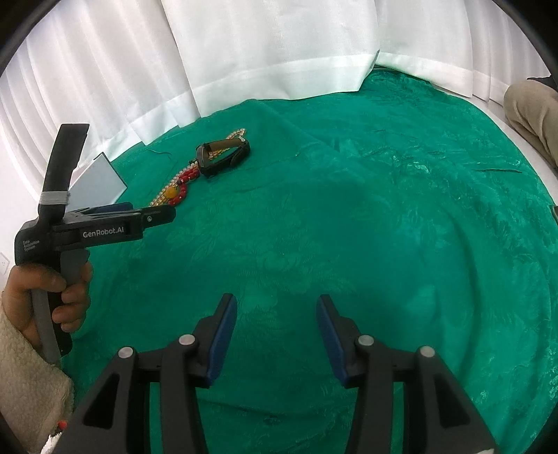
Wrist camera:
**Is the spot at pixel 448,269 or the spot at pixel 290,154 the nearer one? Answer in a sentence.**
The closer one is the spot at pixel 448,269.

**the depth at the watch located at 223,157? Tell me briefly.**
27.2 centimeters, roughly.

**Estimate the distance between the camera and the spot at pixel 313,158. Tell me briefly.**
22.1 centimeters from the camera.

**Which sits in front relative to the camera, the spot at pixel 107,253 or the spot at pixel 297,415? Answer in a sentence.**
That's the spot at pixel 297,415.

